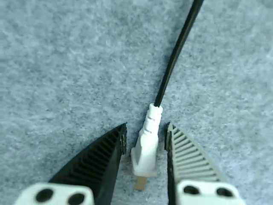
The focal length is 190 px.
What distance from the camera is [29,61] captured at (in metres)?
0.094

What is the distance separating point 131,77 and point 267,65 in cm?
7.2

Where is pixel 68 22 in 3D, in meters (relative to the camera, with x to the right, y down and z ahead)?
(-0.030, -0.036, 0.087)

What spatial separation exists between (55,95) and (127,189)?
0.089 m

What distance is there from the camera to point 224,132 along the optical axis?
0.407 ft

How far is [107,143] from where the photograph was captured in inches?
4.30

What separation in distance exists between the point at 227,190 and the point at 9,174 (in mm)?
135

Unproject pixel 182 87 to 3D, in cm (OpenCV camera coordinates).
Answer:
(2.5, -0.8, 10.6)

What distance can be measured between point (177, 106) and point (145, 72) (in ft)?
0.095

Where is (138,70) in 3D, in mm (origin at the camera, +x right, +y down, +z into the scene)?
(1, -17, 100)

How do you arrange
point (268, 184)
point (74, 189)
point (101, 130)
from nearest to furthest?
point (74, 189) < point (101, 130) < point (268, 184)

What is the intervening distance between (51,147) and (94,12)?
0.278ft

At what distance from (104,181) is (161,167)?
0.201 feet

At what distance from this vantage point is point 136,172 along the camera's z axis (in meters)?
0.118

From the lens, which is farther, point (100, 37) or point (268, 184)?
point (268, 184)

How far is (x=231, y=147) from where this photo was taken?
0.431 feet

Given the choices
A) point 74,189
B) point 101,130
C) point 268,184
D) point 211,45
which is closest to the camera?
point 74,189

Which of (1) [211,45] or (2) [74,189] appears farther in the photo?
(1) [211,45]

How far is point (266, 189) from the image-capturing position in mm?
159

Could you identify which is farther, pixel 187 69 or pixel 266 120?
pixel 266 120

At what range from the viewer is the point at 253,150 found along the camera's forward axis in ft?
0.439

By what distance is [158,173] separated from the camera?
140 millimetres

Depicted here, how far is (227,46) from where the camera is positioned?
9.6cm
